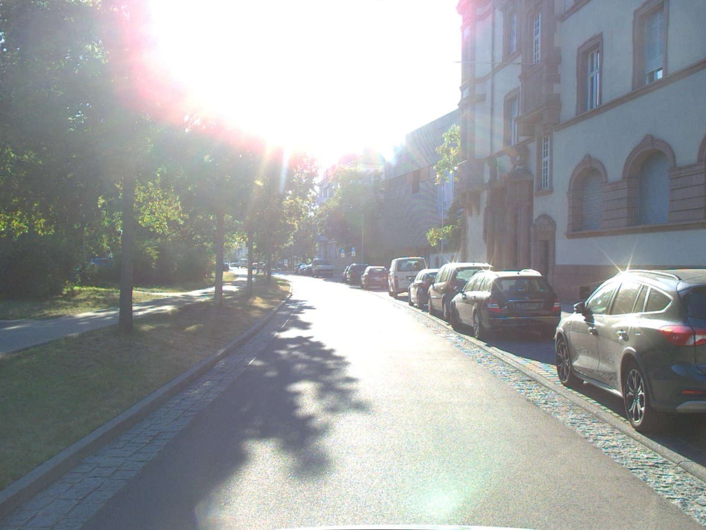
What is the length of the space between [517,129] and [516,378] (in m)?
24.2

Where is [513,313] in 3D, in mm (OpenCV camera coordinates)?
(3366, 962, 14836)

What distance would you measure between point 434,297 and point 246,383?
14.0 metres

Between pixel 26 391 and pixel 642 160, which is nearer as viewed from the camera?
pixel 26 391

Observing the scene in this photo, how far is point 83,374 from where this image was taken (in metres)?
8.85

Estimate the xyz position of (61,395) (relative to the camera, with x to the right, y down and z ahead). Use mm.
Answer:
(-3103, 1320, 7698)

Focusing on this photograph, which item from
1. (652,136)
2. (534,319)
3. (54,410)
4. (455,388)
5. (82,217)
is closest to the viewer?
(54,410)

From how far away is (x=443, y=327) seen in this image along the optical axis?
1897 centimetres

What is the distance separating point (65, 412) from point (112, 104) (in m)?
6.62

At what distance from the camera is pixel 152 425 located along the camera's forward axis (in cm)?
687

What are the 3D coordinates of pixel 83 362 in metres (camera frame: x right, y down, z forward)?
(-3.58, 1.24, 9.61)

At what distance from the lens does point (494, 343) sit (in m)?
14.6

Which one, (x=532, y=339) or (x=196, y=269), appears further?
(x=196, y=269)

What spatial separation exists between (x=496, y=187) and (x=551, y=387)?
2548 centimetres

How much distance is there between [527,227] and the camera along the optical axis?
3084 centimetres

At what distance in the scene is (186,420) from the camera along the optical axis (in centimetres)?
703

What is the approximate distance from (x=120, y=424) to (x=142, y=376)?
2579 mm

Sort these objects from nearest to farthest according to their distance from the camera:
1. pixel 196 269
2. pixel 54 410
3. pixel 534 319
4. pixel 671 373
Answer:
pixel 671 373 → pixel 54 410 → pixel 534 319 → pixel 196 269

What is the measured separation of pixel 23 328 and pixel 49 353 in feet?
14.6

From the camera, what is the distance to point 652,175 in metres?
22.1

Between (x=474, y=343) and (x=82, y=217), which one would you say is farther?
(x=82, y=217)

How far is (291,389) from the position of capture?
8.75 metres

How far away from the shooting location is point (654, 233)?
2132 centimetres
